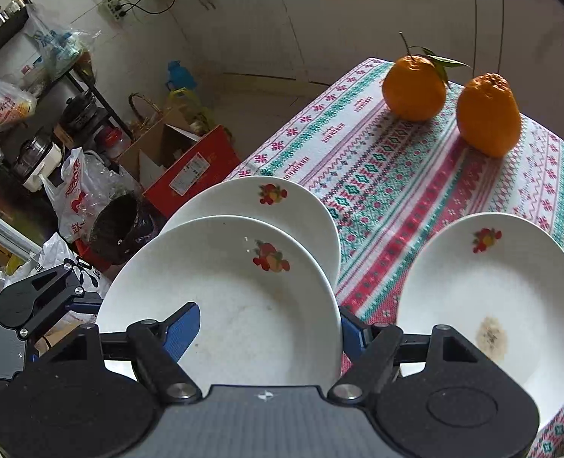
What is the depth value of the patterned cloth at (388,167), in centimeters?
Roughly 27.7 cm.
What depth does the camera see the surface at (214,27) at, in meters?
It's 1.213 m away.
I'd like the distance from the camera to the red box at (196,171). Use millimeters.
Estimated at 795 mm.
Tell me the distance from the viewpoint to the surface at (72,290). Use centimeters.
Approximately 17.9 cm.
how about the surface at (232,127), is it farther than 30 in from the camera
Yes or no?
Yes
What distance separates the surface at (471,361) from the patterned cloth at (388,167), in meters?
Around 0.242 m, point to point.
